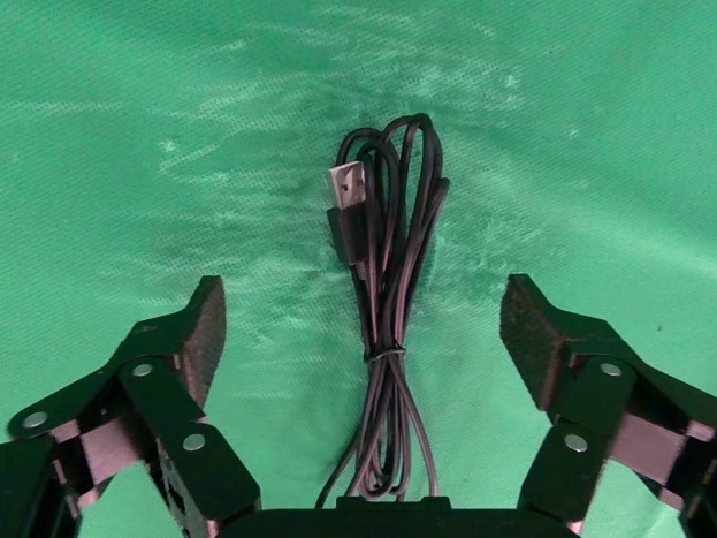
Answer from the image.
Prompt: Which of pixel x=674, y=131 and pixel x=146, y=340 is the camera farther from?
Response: Pixel x=674, y=131.

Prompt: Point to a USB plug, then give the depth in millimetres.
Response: x=348, y=188, 165 mm

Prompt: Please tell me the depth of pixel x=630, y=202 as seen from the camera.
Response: 188 mm.

